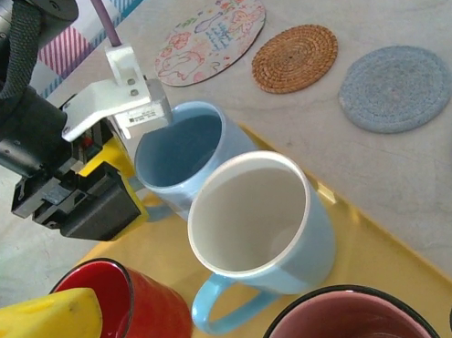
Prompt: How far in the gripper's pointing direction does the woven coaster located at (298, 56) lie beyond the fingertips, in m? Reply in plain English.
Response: The remaining forward travel before the fingers are even with the woven coaster located at (298, 56) is 0.373m.

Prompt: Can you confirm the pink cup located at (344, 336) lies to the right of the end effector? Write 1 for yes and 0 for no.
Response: 1

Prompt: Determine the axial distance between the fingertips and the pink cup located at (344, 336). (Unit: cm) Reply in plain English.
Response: Along the gripper's pointing direction, the pink cup located at (344, 336) lies ahead of the fingertips by 9.6cm.

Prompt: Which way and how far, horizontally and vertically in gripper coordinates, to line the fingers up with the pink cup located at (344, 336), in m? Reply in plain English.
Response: Aligning the claw with the pink cup located at (344, 336) in the end effector's frame takes 0.047m to the right and 0.130m down.

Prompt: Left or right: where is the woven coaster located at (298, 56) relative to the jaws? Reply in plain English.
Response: In the photo, the woven coaster located at (298, 56) is found to the right of the gripper.

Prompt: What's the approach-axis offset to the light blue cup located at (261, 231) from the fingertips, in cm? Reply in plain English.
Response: Looking down the gripper's axis, the fingertips are behind the light blue cup located at (261, 231) by 17.6cm.

